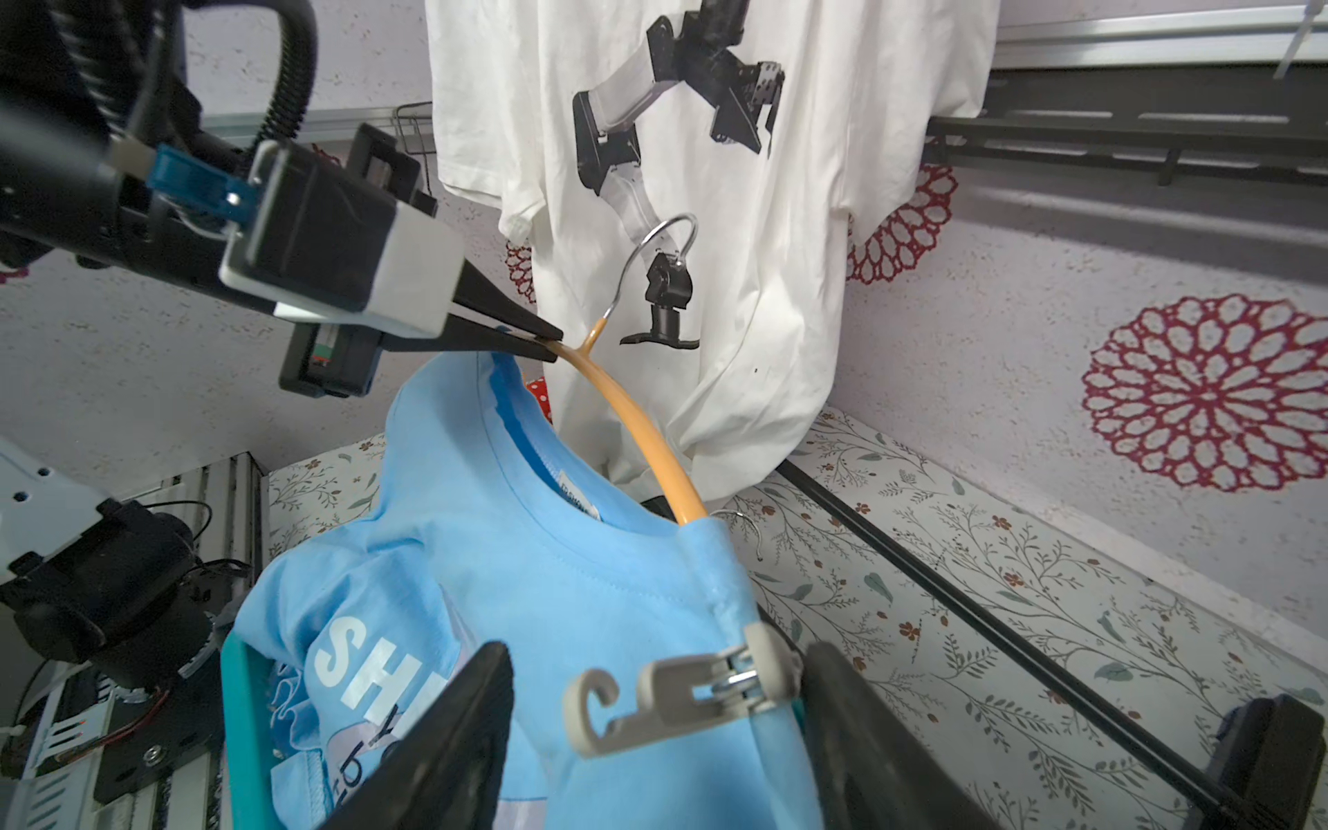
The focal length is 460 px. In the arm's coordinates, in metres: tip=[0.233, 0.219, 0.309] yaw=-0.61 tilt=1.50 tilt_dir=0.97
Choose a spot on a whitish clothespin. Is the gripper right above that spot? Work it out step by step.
Whitish clothespin: at (763, 681)
Where the gripper would land: (661, 678)
Error right in the picture ~ 0.022 m
Error up in the picture ~ 0.000 m
Picture right, in the arm's axes = (cos(yaw), sin(yaw)) = (cos(-0.61), sin(-0.61)) = (0.820, -0.573)
Picture up, in the arm's axes = (-sin(yaw), cos(yaw)) = (0.573, 0.820)
Move = error right * picture right + error up * picture up = 0.022 * (0.820, -0.573) + 0.000 * (0.573, 0.820) = (0.018, -0.013) m
Target = tip + move = (0.233, 0.219) + (0.018, -0.013) = (0.251, 0.206) m
Distance to move = sqrt(0.018**2 + (-0.013)**2) = 0.022 m
Lined up (within 0.02 m)? 0.022 >= 0.02, so no
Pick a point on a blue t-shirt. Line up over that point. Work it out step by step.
Blue t-shirt: at (564, 575)
Where the gripper would land: (661, 678)
Error right in the picture ~ -0.042 m
Error up in the picture ~ 0.073 m
Picture right, in the arm's axes = (cos(yaw), sin(yaw)) = (cos(-0.61), sin(-0.61)) = (0.820, -0.573)
Picture up, in the arm's axes = (-sin(yaw), cos(yaw)) = (0.573, 0.820)
Move = error right * picture right + error up * picture up = -0.042 * (0.820, -0.573) + 0.073 * (0.573, 0.820) = (0.007, 0.084) m
Target = tip + move = (0.233, 0.219) + (0.007, 0.084) = (0.240, 0.303) m
Distance to move = sqrt(0.007**2 + 0.084**2) = 0.084 m
Already lined up (within 0.02 m)? 0.084 >= 0.02, so no
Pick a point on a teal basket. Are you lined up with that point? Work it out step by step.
Teal basket: at (246, 669)
Where the gripper would land: (661, 678)
Error right in the picture ~ -0.270 m
Error up in the picture ~ 0.114 m
Picture right, in the arm's axes = (cos(yaw), sin(yaw)) = (cos(-0.61), sin(-0.61)) = (0.820, -0.573)
Picture up, in the arm's axes = (-sin(yaw), cos(yaw)) = (0.573, 0.820)
Move = error right * picture right + error up * picture up = -0.270 * (0.820, -0.573) + 0.114 * (0.573, 0.820) = (-0.156, 0.248) m
Target = tip + move = (0.233, 0.219) + (-0.156, 0.248) = (0.077, 0.467) m
Distance to move = sqrt((-0.156)**2 + 0.248**2) = 0.293 m
Lined up (within 0.02 m)? 0.293 >= 0.02, so no
